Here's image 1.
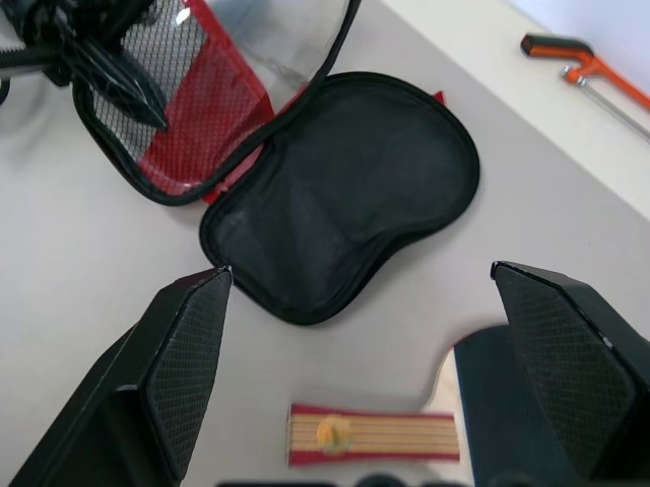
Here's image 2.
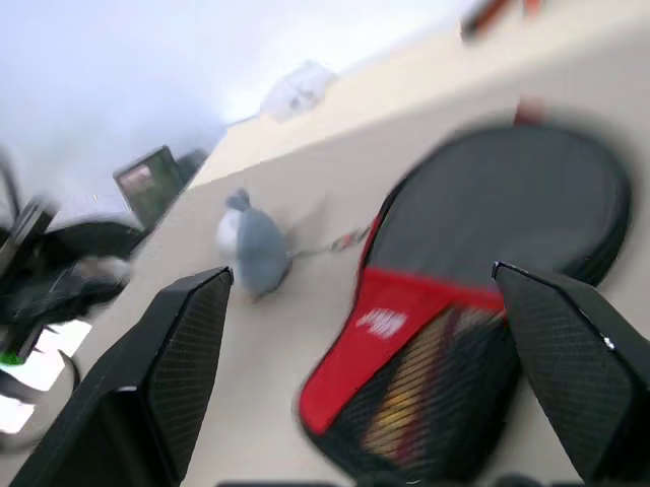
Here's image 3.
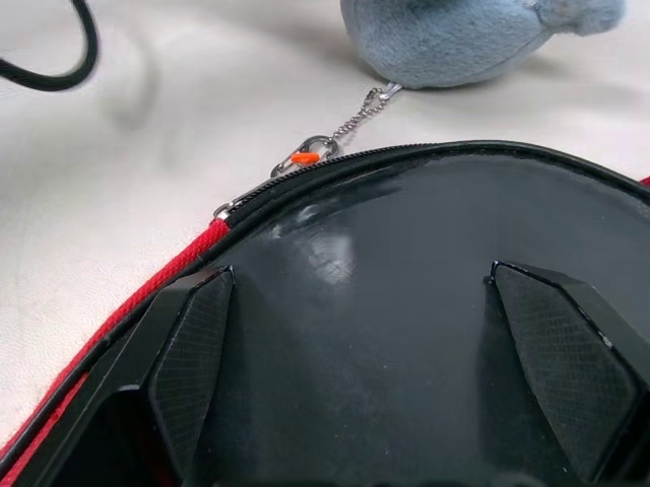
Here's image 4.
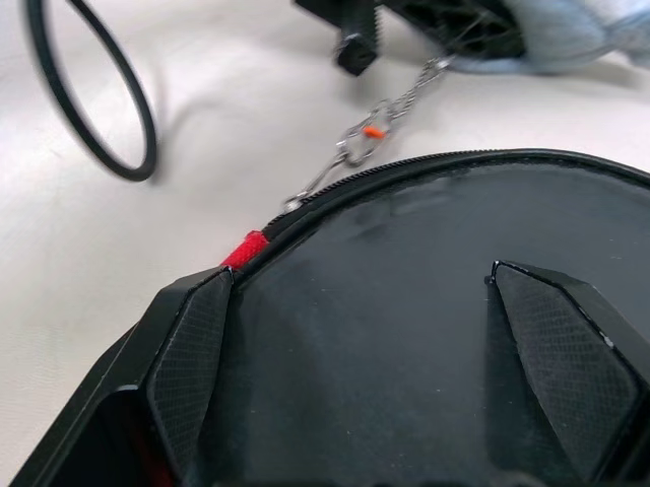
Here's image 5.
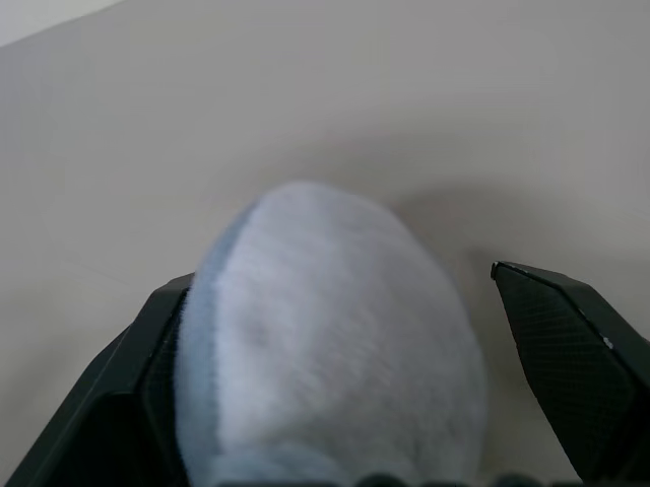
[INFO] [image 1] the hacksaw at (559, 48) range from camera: 475mm
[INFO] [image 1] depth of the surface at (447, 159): 361mm
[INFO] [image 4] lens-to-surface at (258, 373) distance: 91mm
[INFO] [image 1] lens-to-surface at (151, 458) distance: 66mm
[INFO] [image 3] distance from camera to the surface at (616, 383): 61mm
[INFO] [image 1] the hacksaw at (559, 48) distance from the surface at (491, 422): 454mm
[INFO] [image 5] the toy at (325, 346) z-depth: 59mm
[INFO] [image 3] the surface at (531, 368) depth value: 84mm
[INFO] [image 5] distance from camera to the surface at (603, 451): 65mm
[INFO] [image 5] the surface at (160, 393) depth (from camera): 60mm
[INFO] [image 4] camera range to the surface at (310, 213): 109mm
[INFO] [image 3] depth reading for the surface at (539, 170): 124mm
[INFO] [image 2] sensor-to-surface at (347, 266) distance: 317mm
